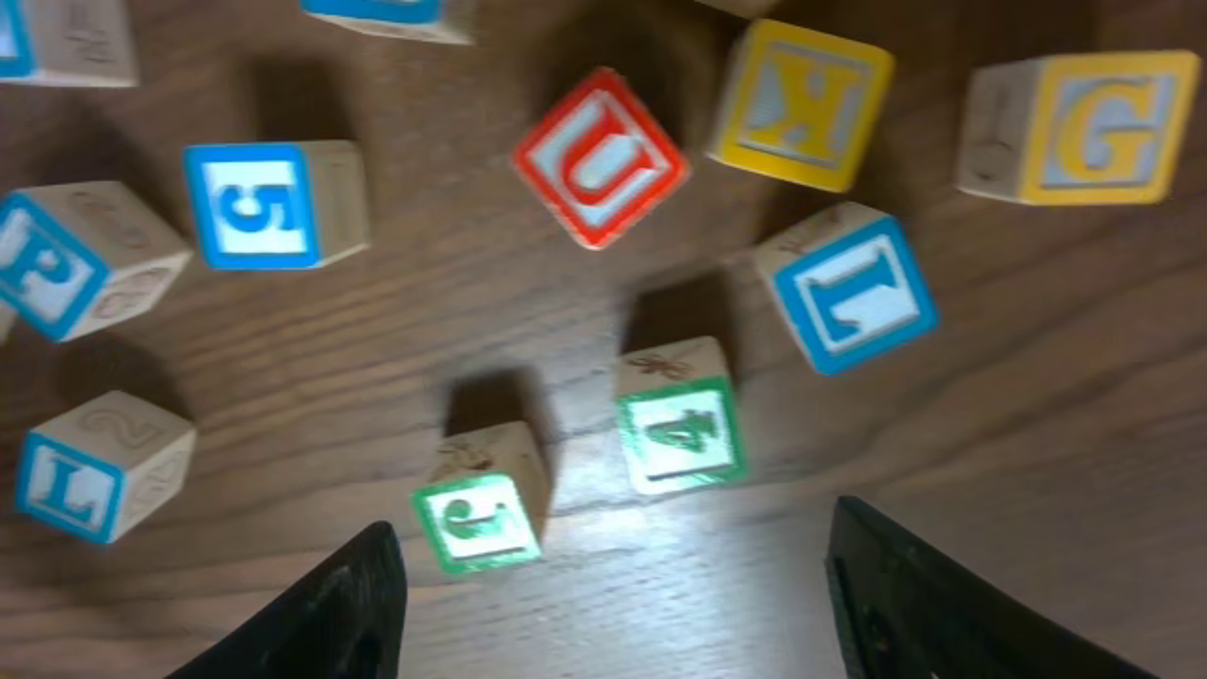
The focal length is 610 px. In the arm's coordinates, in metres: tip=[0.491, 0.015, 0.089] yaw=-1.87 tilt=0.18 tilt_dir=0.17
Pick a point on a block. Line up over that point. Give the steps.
Block: at (1075, 115)
Where the gripper would land: (618, 403)
Offset right in the image ~ 0.097 m
Offset up in the image ~ 0.070 m
Image right, in the arm's axes = (cos(yaw), sin(yaw)) = (cos(-1.87), sin(-1.87)) = (-0.295, -0.956)
Image up, in the arm's axes = (-sin(yaw), cos(yaw)) = (0.956, -0.295)
Move = offset right * image right + offset up * image up = 0.097 * (-0.295, -0.956) + 0.070 * (0.956, -0.295) = (0.038, -0.113) m
Target = tip + move = (0.491, 0.015) + (0.038, -0.113) = (0.529, -0.098) m
Length of the move = sqrt(0.038**2 + (-0.113)**2) = 0.119 m
Already lined up (within 0.02 m)? 0.119 >= 0.02, so no
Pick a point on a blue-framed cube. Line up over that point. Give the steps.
Blue-framed cube: at (840, 264)
Where the gripper would land: (618, 403)
Offset right in the image ~ 0.051 m
Offset up in the image ~ 0.037 m
Image right, in the arm's axes = (cos(yaw), sin(yaw)) = (cos(-1.87), sin(-1.87)) = (-0.295, -0.956)
Image up, in the arm's axes = (-sin(yaw), cos(yaw)) = (0.956, -0.295)
Move = offset right * image right + offset up * image up = 0.051 * (-0.295, -0.956) + 0.037 * (0.956, -0.295) = (0.020, -0.060) m
Target = tip + move = (0.491, 0.015) + (0.020, -0.060) = (0.511, -0.045) m
Length of the move = sqrt(0.020**2 + (-0.060)**2) = 0.063 m
Already lined up (within 0.02 m)? 0.063 >= 0.02, so no
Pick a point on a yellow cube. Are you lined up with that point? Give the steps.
Yellow cube: at (811, 76)
Where the gripper would land: (618, 403)
Offset right in the image ~ 0.040 m
Offset up in the image ~ 0.077 m
Image right, in the arm's axes = (cos(yaw), sin(yaw)) = (cos(-1.87), sin(-1.87)) = (-0.295, -0.956)
Image up, in the arm's axes = (-sin(yaw), cos(yaw)) = (0.956, -0.295)
Move = offset right * image right + offset up * image up = 0.040 * (-0.295, -0.956) + 0.077 * (0.956, -0.295) = (0.062, -0.061) m
Target = tip + move = (0.491, 0.015) + (0.062, -0.061) = (0.553, -0.046) m
Length of the move = sqrt(0.062**2 + (-0.061)**2) = 0.087 m
Lined up (within 0.02 m)? 0.087 >= 0.02, so no
